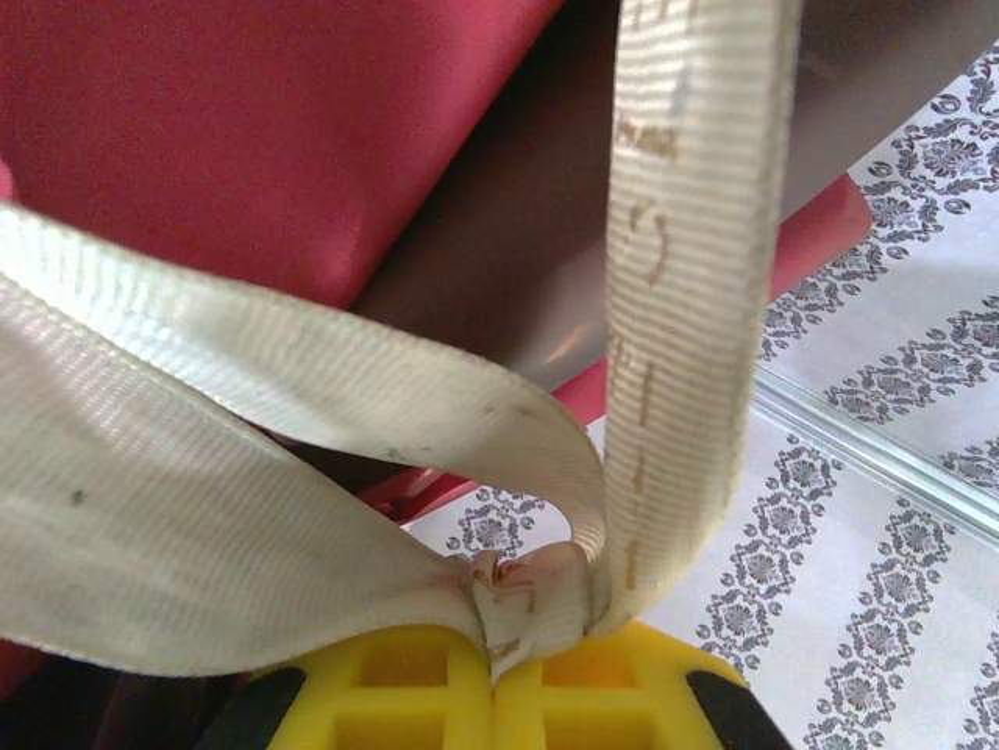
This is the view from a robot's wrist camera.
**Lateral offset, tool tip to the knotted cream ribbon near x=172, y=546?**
36 mm to the left.

